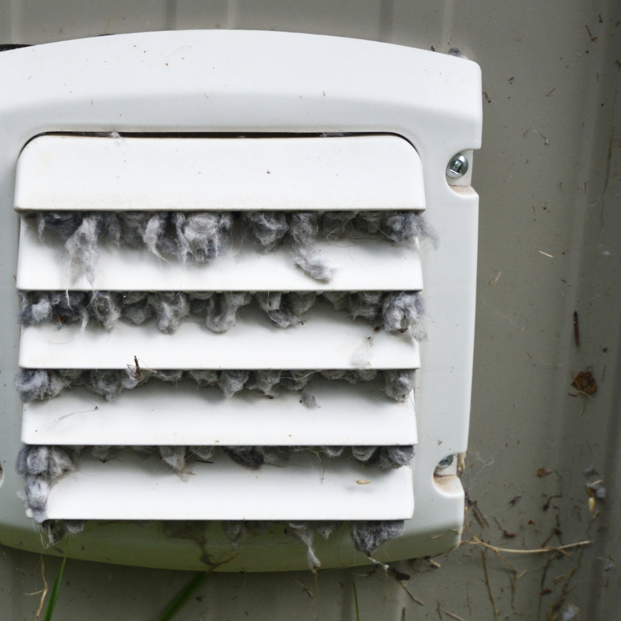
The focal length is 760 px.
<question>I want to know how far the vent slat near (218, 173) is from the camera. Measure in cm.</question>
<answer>About 26 cm.</answer>
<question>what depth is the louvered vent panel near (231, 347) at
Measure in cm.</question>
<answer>That's 27 cm.</answer>
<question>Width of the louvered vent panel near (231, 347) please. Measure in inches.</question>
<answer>It measures about 6 in.</answer>
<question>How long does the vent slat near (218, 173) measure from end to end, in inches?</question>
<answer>Roughly 5 in at its longest.</answer>
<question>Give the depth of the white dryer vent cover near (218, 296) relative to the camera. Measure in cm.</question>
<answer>It's roughly 28 cm from the lens.</answer>
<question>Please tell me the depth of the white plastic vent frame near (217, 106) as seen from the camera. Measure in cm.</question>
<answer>I'd estimate 27 cm.</answer>
